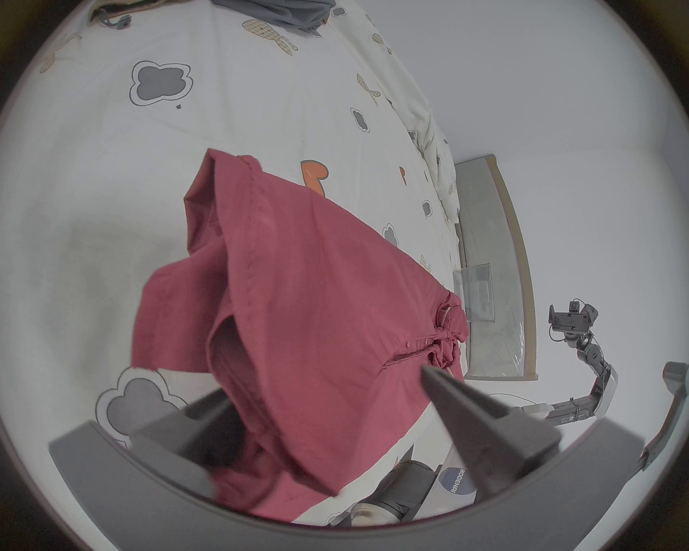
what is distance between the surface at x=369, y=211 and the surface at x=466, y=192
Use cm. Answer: The distance is about 133.6 centimeters.
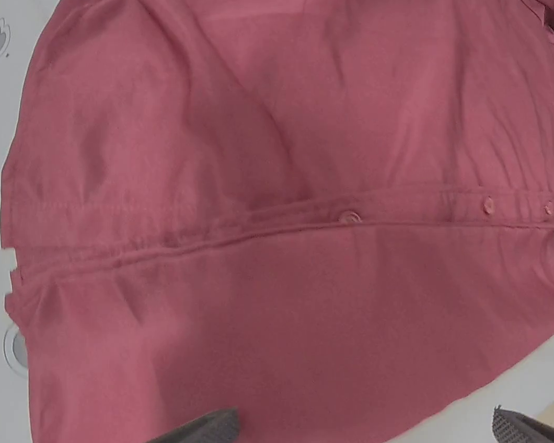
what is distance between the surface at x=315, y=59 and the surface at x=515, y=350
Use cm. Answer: The distance is about 21.3 centimeters.
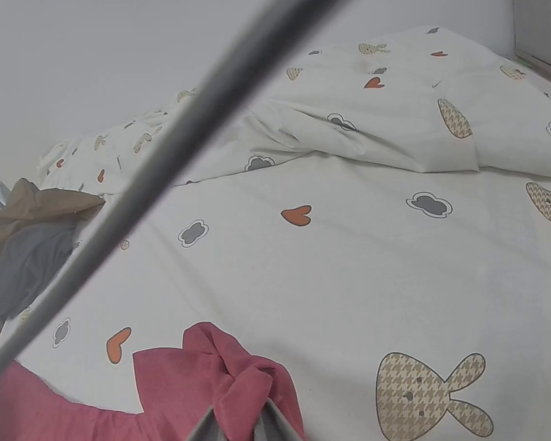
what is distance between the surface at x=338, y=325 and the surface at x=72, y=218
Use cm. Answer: The distance is about 64.9 centimeters.
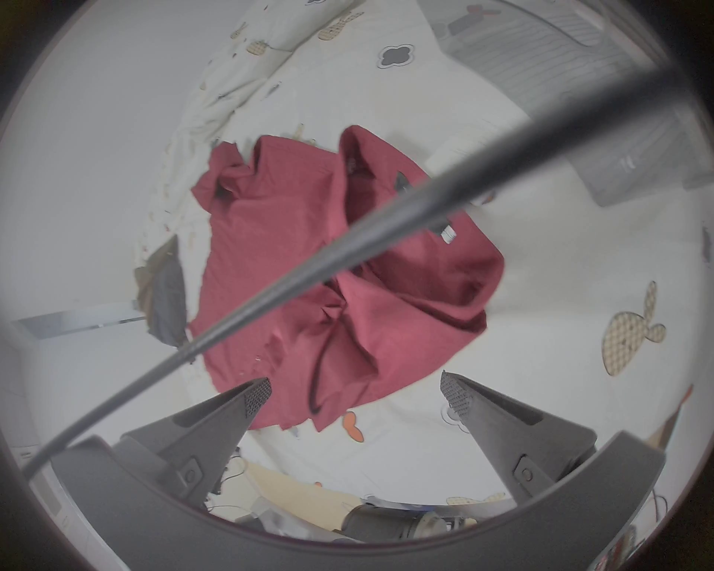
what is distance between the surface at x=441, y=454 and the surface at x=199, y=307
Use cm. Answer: The distance is about 55.5 centimeters.
